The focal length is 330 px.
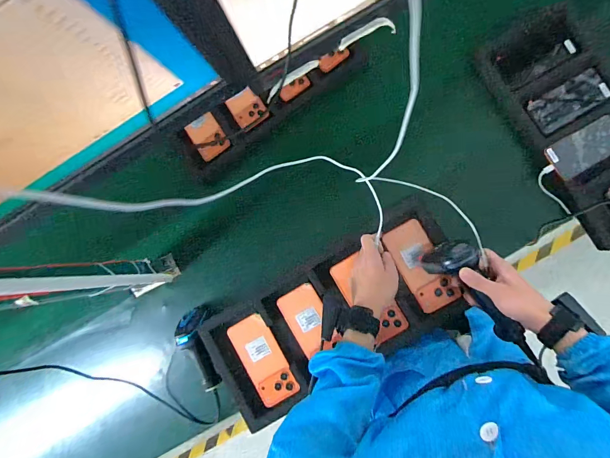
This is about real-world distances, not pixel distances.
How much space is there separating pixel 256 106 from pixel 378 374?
62.0 centimetres

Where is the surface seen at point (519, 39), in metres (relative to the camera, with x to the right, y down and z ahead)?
(0.466, -0.412, 0.680)

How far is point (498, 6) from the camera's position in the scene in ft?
2.160

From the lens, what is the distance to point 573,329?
1.338 ft

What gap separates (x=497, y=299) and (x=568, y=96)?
492 millimetres

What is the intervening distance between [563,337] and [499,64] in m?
0.585

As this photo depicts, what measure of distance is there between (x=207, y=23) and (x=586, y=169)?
2.494ft

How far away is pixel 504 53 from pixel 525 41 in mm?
49

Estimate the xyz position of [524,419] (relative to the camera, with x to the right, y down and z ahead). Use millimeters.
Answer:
(210, 181, 312)

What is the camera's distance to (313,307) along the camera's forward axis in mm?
633

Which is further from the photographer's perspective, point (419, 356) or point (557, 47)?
point (557, 47)

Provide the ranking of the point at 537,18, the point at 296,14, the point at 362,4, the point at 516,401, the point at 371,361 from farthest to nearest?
the point at 537,18 → the point at 371,361 → the point at 516,401 → the point at 362,4 → the point at 296,14

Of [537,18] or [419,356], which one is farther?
[537,18]

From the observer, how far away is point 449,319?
592mm

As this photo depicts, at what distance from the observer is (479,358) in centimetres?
51.6

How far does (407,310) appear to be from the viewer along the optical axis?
60.1 centimetres

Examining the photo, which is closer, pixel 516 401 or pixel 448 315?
pixel 516 401

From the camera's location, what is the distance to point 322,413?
40.6 cm

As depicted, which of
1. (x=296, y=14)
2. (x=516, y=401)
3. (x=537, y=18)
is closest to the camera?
(x=296, y=14)

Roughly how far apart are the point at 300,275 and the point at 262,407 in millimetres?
256

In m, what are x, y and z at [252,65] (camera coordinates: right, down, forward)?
(-0.047, -0.147, 0.293)

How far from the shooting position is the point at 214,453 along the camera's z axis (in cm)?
149.4

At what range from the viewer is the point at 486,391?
375 mm
